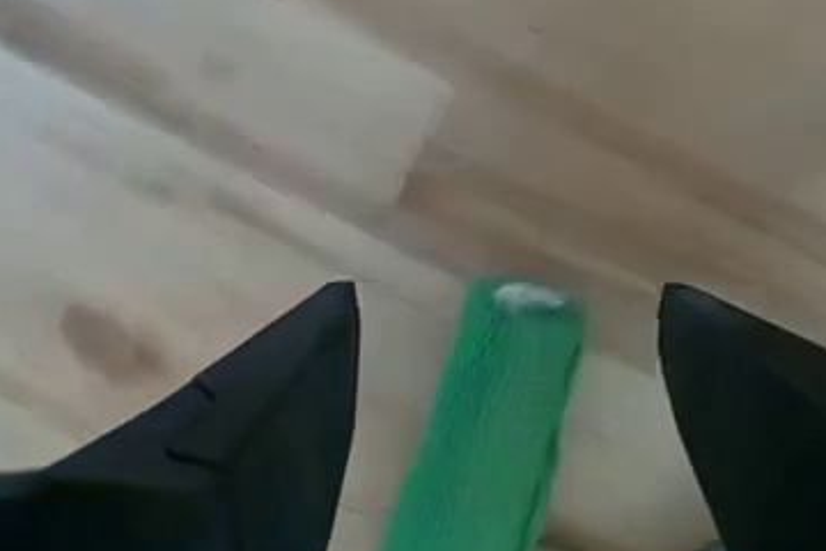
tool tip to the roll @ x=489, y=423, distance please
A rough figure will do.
The Euclidean distance from the gripper fingertips to the roll @ x=489, y=423 is 88 millimetres.
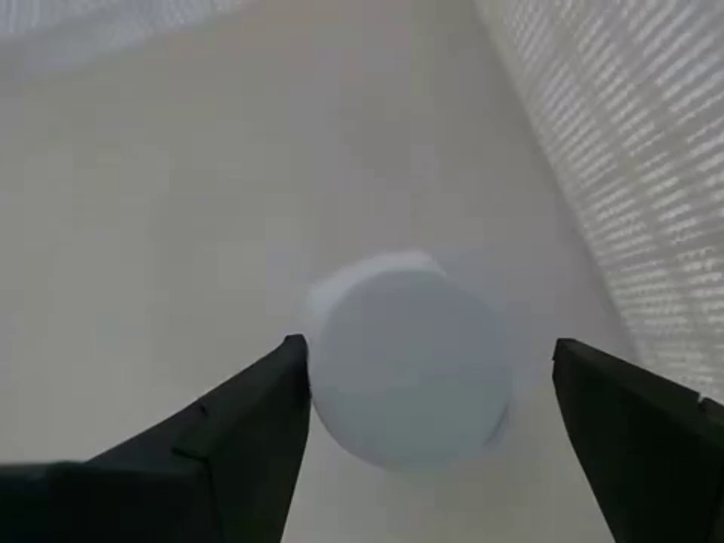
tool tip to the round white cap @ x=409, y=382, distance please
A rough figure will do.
The Euclidean distance from the gripper fingertips to the round white cap @ x=409, y=382 is 13 millimetres.
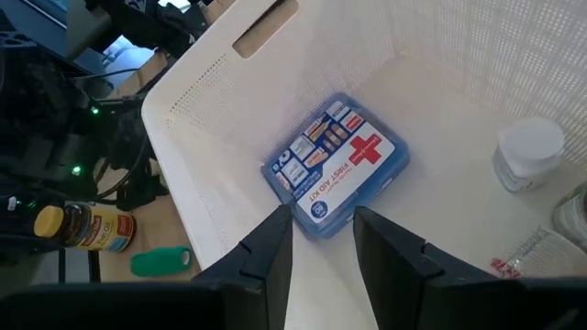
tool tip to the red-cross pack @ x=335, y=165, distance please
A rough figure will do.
The Euclidean distance from the gripper fingertips to the red-cross pack @ x=335, y=165 is 253 millimetres.
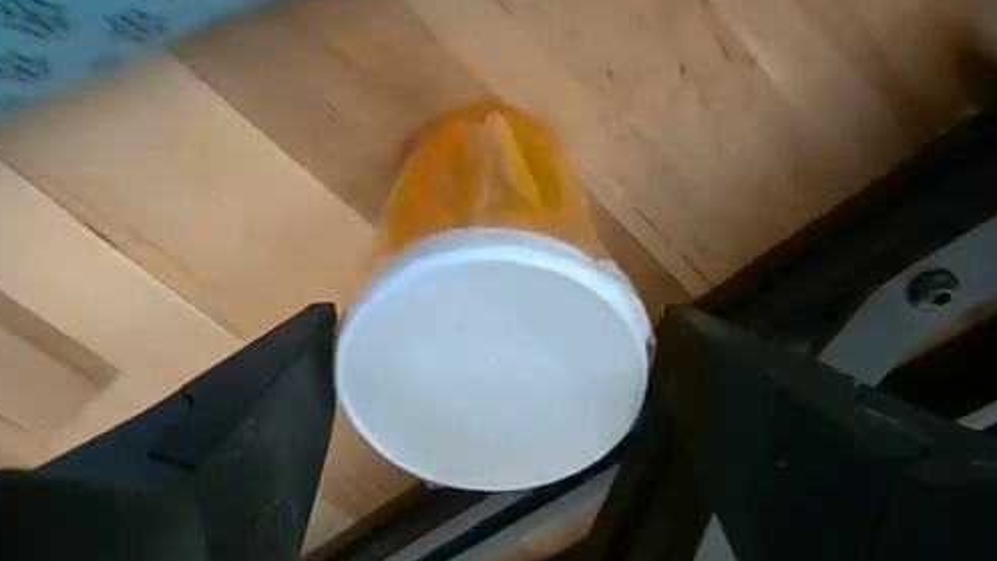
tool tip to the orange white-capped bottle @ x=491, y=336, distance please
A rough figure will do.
The Euclidean distance from the gripper fingertips to the orange white-capped bottle @ x=491, y=336 is 17 millimetres.
